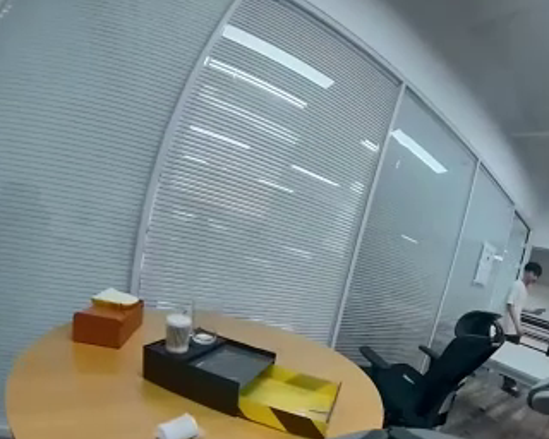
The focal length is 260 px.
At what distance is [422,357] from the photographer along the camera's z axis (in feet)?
5.771

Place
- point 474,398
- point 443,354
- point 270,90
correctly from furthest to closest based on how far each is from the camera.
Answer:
point 474,398 → point 270,90 → point 443,354

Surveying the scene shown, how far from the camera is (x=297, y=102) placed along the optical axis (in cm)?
144.7

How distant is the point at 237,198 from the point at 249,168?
0.154 m

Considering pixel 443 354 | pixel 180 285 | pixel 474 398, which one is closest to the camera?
pixel 443 354

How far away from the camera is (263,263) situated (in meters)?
1.388

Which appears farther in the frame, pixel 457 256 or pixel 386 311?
pixel 457 256

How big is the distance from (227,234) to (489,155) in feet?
8.236

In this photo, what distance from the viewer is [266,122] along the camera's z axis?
139.8 cm

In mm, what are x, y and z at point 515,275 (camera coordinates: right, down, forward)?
(3160, 573, 2405)

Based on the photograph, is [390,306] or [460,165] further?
[460,165]

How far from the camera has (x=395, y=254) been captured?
1.655 m

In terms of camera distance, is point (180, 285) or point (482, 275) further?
point (482, 275)

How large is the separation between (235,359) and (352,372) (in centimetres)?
40.7

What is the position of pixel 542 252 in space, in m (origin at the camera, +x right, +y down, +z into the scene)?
(3.739, 0.219, 2.385)

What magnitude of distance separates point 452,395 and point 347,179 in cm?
140.2

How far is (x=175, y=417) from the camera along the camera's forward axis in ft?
1.425

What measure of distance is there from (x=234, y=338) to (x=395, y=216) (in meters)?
1.297

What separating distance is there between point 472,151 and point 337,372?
2247mm

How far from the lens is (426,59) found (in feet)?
5.725

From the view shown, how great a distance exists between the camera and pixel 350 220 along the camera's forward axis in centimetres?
154.6

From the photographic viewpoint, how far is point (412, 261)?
1.705 metres

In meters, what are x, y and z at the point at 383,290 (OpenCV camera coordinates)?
(0.728, 0.474, 1.621)
